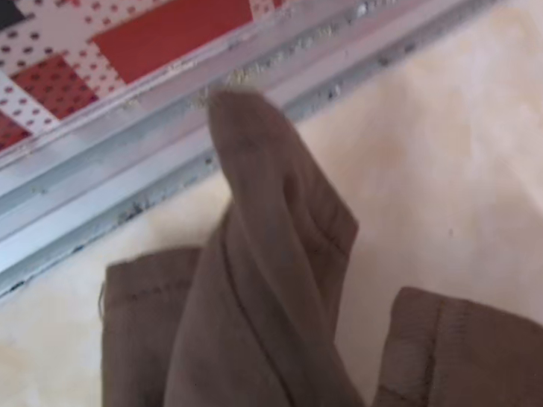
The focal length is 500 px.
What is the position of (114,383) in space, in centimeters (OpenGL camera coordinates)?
(-5.0, -6.0, -20.2)

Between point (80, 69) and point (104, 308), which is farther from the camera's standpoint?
point (80, 69)

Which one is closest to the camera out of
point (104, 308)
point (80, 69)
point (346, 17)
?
point (104, 308)

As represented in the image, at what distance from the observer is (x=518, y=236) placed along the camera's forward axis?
0.205 metres

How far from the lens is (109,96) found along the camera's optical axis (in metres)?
0.283

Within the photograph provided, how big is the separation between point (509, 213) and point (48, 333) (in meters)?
0.182

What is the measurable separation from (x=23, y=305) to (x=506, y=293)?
0.182 meters

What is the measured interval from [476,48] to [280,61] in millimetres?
98

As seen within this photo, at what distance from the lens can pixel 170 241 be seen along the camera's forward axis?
8.57 inches

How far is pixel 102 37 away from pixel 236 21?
0.063 m

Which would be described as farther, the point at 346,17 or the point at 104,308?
the point at 346,17

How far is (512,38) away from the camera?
227 mm

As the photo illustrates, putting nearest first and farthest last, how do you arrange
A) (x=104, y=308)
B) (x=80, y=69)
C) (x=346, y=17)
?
(x=104, y=308) < (x=80, y=69) < (x=346, y=17)

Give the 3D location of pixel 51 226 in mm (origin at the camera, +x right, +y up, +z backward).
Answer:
(-81, -10, -245)

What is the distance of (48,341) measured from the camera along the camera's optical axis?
0.699 feet

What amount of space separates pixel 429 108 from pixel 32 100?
0.165 m

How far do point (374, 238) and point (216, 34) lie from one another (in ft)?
0.435

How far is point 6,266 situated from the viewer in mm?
240

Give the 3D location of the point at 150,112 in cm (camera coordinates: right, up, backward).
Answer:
(-5.1, 4.0, -27.7)

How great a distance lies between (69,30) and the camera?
23.4 centimetres

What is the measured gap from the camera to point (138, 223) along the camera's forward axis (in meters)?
0.221

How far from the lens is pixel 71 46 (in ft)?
0.792

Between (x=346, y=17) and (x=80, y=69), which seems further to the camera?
(x=346, y=17)
